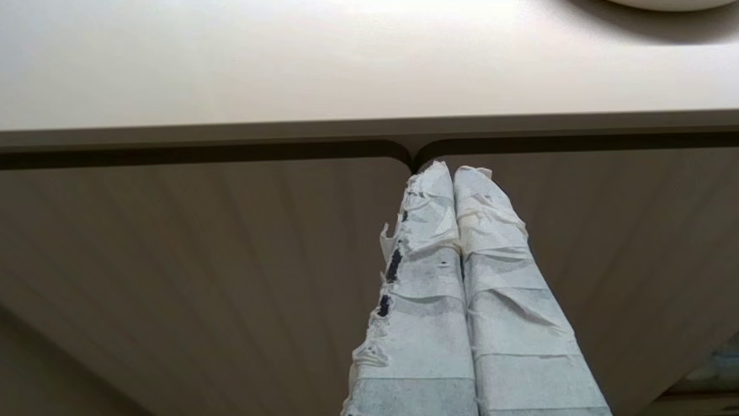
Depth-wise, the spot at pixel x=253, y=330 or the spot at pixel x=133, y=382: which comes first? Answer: The spot at pixel x=253, y=330
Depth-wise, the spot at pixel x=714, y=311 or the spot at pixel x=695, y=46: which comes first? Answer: The spot at pixel x=695, y=46
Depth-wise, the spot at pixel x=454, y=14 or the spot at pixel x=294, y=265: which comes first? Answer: The spot at pixel x=454, y=14
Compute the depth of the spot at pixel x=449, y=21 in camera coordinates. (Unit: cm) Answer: 40.9 centimetres
